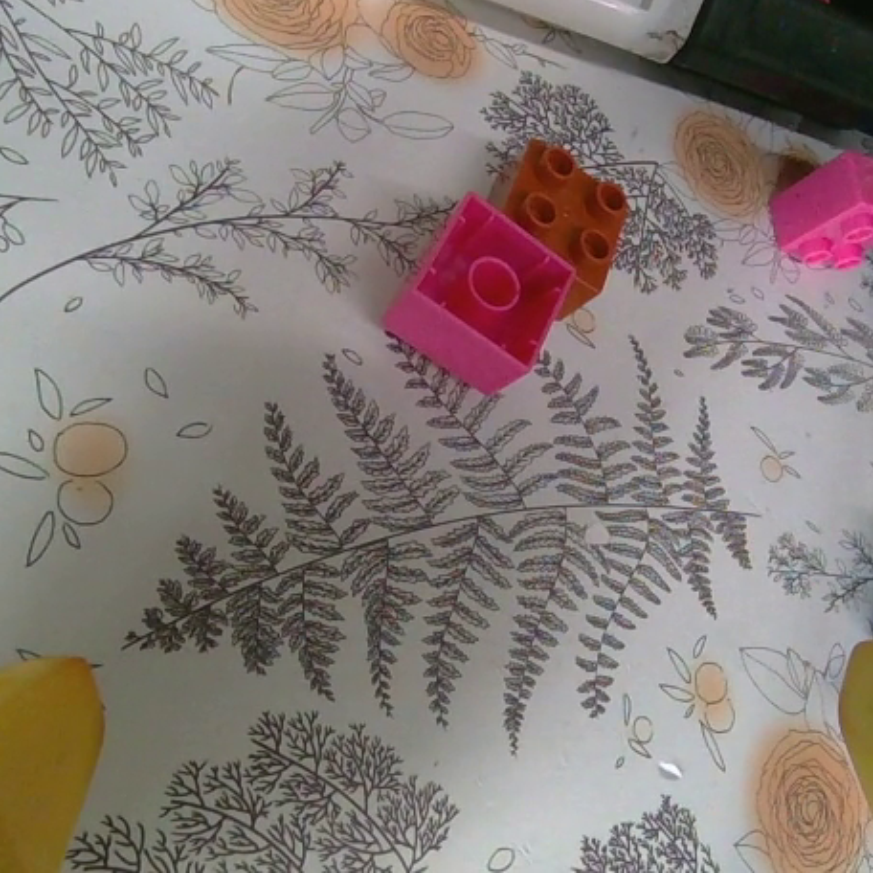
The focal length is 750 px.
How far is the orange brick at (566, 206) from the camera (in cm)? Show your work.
Physical size ~ 4.1 cm
Endpoints: (531, 140), (606, 282)
Apparent size = sqrt((606 - 531)**2 + (282 - 140)**2) = 161 px
Distance from the camera = focal length * physical size / apparent size = 750 * 4.1 / 161 = 19.1 cm
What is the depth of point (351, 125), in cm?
18.8
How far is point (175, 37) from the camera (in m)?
0.174
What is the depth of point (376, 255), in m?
0.181
